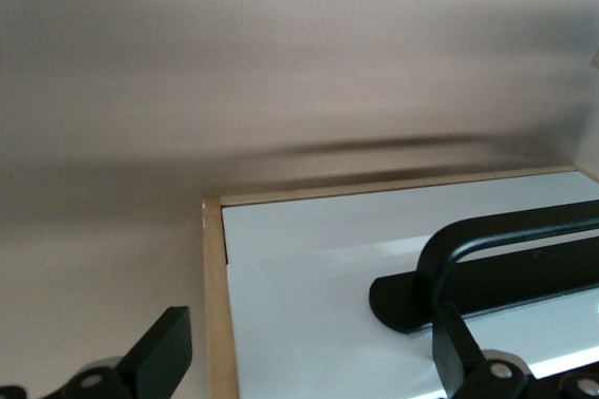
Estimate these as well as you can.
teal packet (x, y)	teal packet not visible
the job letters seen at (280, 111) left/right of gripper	no job letters visible
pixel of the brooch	no brooch visible
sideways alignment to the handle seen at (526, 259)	right: 114 mm
